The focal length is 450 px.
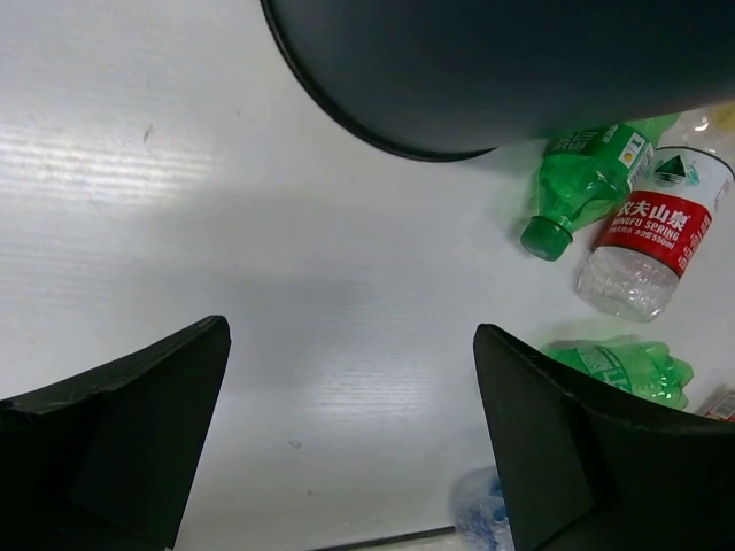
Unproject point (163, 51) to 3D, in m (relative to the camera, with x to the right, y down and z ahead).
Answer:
(-0.109, -0.122, 0.238)

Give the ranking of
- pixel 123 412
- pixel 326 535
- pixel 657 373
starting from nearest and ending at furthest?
pixel 123 412, pixel 326 535, pixel 657 373

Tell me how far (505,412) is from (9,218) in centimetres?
25.0

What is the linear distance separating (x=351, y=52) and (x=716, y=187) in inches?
11.41

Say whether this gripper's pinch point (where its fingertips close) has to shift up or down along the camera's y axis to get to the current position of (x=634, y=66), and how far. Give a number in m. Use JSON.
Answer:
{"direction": "up", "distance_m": 0.081}

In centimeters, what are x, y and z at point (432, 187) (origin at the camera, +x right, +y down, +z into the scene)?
(4.4, -6.3, 30.9)

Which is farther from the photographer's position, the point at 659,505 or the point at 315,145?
the point at 315,145

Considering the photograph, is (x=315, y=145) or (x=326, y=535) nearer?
(x=315, y=145)

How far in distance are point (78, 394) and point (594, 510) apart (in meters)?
0.09

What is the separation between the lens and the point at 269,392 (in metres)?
0.29

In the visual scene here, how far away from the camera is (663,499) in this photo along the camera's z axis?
0.06m

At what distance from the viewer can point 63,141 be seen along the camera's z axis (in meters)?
0.23

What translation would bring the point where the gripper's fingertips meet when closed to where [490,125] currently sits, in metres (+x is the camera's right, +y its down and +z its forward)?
(0.066, -0.091, 0.069)

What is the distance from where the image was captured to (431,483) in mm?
348

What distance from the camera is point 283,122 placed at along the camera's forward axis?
10.48 inches

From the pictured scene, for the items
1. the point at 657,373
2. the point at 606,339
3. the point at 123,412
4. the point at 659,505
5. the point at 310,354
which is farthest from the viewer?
the point at 606,339

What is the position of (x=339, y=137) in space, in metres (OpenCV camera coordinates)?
(-0.018, -0.089, 0.280)

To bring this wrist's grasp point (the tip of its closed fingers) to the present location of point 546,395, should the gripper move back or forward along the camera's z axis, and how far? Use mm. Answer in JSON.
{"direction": "back", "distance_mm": 60}

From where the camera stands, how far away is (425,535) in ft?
1.16

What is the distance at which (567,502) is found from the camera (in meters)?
0.08

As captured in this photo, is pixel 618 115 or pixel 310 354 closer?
pixel 618 115

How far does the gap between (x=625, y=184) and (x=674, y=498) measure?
0.946ft

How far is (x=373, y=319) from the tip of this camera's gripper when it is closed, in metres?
0.16

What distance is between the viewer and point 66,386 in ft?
0.29

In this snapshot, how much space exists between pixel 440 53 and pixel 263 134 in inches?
5.00

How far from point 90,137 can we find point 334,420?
8.80 inches

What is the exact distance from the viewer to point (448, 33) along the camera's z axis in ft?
0.53
